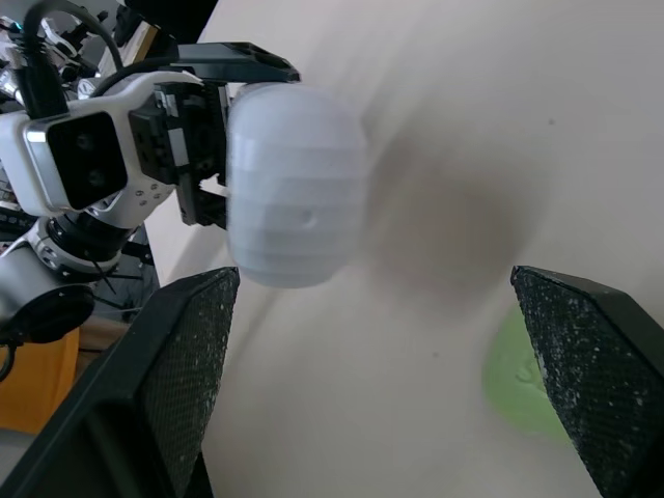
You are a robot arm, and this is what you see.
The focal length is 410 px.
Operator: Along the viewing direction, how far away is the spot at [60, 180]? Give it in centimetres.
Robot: 19.0
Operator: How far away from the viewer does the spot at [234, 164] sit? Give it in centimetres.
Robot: 13.2
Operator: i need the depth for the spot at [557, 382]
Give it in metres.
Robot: 0.082
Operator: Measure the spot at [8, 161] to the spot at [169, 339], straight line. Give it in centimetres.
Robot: 18.8
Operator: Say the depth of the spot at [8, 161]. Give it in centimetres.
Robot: 18.9
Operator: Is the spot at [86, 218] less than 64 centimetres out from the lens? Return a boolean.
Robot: True
